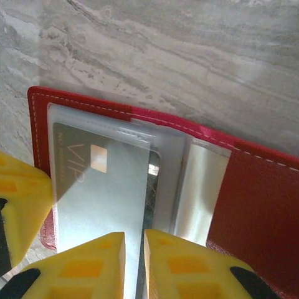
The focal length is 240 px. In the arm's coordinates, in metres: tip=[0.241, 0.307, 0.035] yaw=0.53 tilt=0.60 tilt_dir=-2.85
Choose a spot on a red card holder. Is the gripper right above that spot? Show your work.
Red card holder: at (268, 206)
Where the gripper would land: (144, 231)
Offset right in the picture ≈ 0.041 m
Offset up in the picture ≈ 0.021 m
Picture right, in the arm's axes = (cos(yaw), sin(yaw)) = (cos(0.53), sin(0.53)) = (0.863, 0.506)
Picture up, in the arm's axes = (-sin(yaw), cos(yaw)) = (-0.506, 0.863)
Move = offset right × picture right + offset up × picture up = 0.041 × (0.863, 0.506) + 0.021 × (-0.506, 0.863) = (0.025, 0.039) m
Target = tip + move = (0.241, 0.307) + (0.025, 0.039) = (0.266, 0.346) m
Length of the move = √(0.025² + 0.039²) = 0.046 m
Lined up (within 0.02 m)? 0.046 ≥ 0.02, so no
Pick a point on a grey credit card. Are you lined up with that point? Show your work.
Grey credit card: at (106, 187)
Where the gripper would land: (144, 231)
Offset right in the picture ≈ -0.019 m
Offset up in the picture ≈ 0.016 m
Picture right, in the arm's axes = (cos(yaw), sin(yaw)) = (cos(0.53), sin(0.53)) = (0.863, 0.506)
Picture up, in the arm's axes = (-sin(yaw), cos(yaw)) = (-0.506, 0.863)
Move = offset right × picture right + offset up × picture up = -0.019 × (0.863, 0.506) + 0.016 × (-0.506, 0.863) = (-0.024, 0.004) m
Target = tip + move = (0.241, 0.307) + (-0.024, 0.004) = (0.217, 0.311) m
Length of the move = √((-0.024)² + 0.004²) = 0.024 m
Lined up (within 0.02 m)? 0.024 ≥ 0.02, so no
